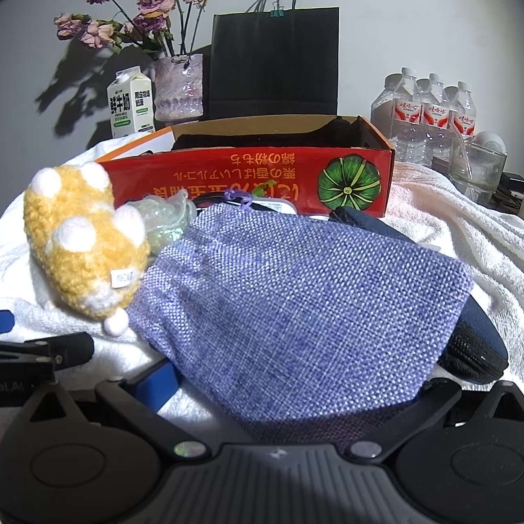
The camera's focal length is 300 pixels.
Q: Which of the dark zip case and the milk carton near (129, 103) is the camera farther from? Answer in a sentence.
A: The milk carton is deeper.
Q: Out of the black paper bag and the red carton near (246, 177), which is closer in? Tell me briefly.
A: Closer: the red carton
Q: how wide would u say the purple woven pouch is
Tell me briefly.
A: Around 8.9 cm, I'd say.
